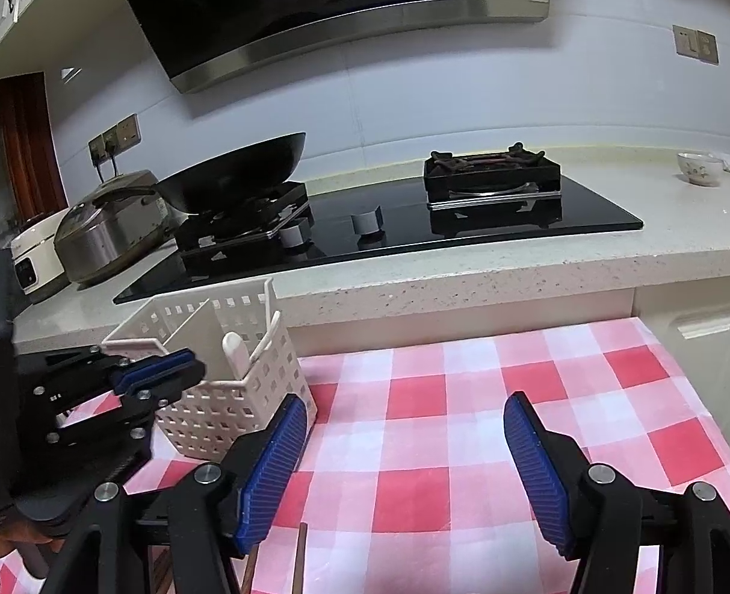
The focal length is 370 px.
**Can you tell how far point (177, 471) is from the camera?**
31.1 cm.

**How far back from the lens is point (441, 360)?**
38.1 cm.

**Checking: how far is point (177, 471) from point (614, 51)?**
117.6 cm.

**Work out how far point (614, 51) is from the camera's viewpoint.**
62.3 cm.

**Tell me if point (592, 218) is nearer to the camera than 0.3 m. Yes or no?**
No.

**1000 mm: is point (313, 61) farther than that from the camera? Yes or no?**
No.

